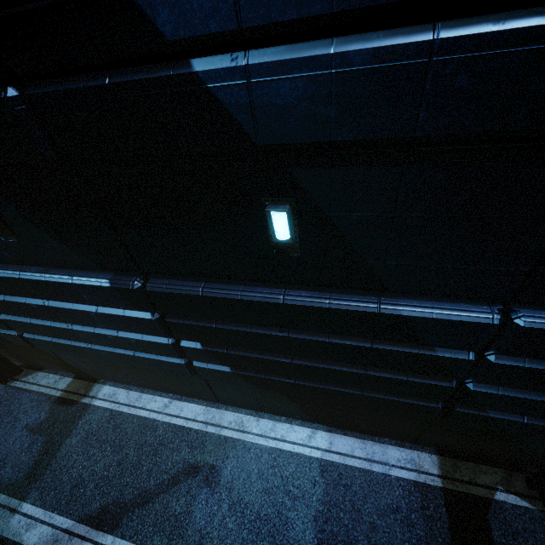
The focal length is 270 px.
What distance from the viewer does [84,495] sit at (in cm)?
783

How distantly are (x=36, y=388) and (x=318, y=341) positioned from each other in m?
12.0

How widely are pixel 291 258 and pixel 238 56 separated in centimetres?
247

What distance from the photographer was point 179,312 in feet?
17.9

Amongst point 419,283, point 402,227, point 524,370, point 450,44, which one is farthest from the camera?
point 524,370

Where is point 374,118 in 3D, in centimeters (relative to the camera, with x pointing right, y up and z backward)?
(92, 139, -246)

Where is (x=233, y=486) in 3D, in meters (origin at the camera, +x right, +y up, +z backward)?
(-1.07, -5.93, -7.54)

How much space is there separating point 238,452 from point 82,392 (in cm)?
652

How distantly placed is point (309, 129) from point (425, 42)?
1.05 meters

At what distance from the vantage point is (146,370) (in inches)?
341

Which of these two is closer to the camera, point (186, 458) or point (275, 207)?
point (275, 207)

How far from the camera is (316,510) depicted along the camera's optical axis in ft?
22.9

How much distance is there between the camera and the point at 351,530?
6.61 meters

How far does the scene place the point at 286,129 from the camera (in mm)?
2693

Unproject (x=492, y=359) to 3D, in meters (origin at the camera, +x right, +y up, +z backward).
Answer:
(3.49, -1.39, -4.32)

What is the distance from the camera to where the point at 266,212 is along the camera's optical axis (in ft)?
11.3

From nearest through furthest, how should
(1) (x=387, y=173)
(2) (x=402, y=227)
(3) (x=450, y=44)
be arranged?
(3) (x=450, y=44) < (1) (x=387, y=173) < (2) (x=402, y=227)

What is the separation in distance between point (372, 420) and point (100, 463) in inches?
326

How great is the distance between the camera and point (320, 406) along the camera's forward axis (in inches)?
295

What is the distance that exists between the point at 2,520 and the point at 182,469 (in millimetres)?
5055

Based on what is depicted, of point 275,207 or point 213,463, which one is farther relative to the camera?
point 213,463

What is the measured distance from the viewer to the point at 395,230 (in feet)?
11.1

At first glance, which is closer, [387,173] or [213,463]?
[387,173]
